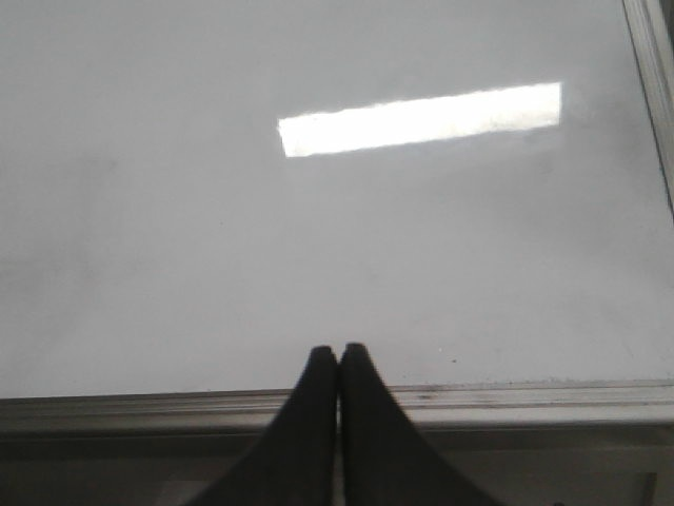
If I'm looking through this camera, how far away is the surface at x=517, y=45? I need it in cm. The surface at x=517, y=45 sits about 30.7 cm away.
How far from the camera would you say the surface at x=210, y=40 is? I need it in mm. About 332 mm from the camera.
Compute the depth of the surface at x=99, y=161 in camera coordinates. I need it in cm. It's about 31.6 cm away.
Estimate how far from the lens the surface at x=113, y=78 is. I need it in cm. Roughly 33.2 cm from the viewpoint.
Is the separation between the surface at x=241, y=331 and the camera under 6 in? no
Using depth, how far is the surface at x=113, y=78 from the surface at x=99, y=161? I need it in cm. They're about 5.8 cm apart.
